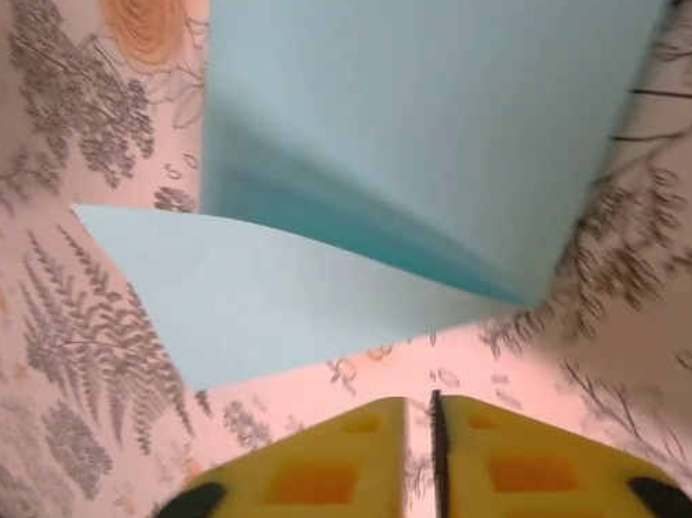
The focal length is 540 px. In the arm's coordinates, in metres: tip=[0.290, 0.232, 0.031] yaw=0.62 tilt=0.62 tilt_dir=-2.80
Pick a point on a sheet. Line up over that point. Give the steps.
Sheet: pixel (441, 50)
Where the gripper would land: (485, 360)
Offset right in the picture: about -0.009 m
Offset up in the picture: about 0.062 m
Picture right, in the arm's axes = (cos(yaw), sin(yaw)) = (cos(0.62), sin(0.62)) = (0.814, 0.581)
Picture up, in the arm's axes = (-sin(yaw), cos(yaw)) = (-0.581, 0.814)
Move = offset right * picture right + offset up * picture up = -0.009 * (0.814, 0.581) + 0.062 * (-0.581, 0.814) = (-0.043, 0.045) m
Goal = tip + move = (0.290, 0.232) + (-0.043, 0.045) = (0.247, 0.277) m
Length of the move = sqrt((-0.043)^2 + 0.045^2) = 0.062 m
Lined up already (within 0.02 m)? 0.062 >= 0.02, so no
